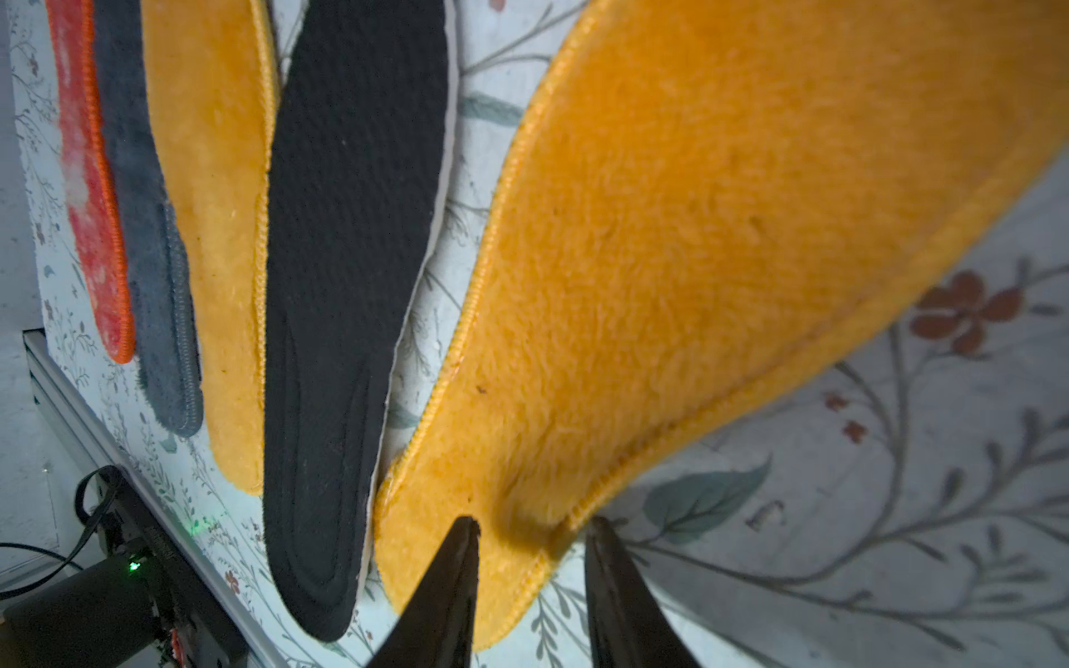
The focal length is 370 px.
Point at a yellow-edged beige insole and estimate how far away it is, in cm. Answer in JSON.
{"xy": [763, 161], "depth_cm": 6.8}
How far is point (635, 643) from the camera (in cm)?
6.1
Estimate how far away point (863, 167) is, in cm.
6.2
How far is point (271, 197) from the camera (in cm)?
13.7
